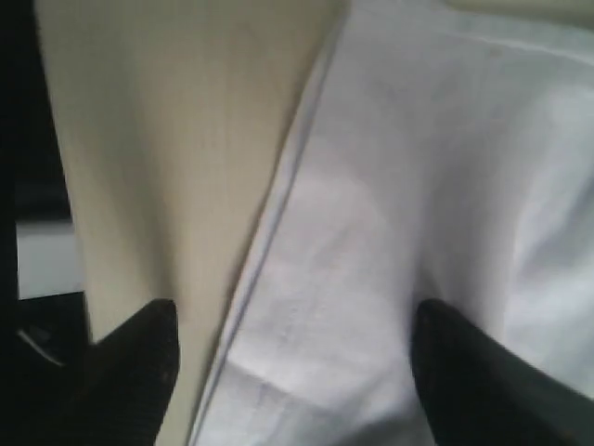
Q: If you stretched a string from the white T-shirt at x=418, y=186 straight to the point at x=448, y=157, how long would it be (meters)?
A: ~0.011 m.
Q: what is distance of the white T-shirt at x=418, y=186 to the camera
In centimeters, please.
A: ~12.7 cm.
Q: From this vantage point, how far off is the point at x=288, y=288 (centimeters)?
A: ~13.0 cm.
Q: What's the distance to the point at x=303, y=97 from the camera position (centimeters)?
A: ~12.5 cm.
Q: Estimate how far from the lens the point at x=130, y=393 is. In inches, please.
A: ~3.5 in.
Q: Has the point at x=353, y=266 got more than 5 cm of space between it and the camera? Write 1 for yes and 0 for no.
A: 1
